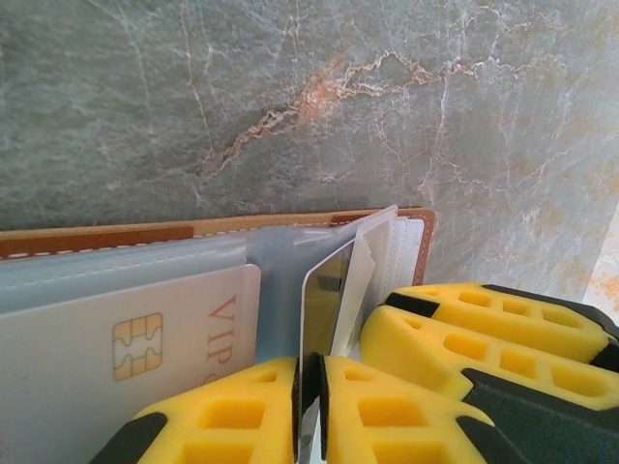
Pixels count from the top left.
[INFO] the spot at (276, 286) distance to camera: 8.7cm.
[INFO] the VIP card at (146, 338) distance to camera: 6.9cm.
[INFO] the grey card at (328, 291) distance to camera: 9.6cm.
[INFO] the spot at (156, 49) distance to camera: 6.6cm.
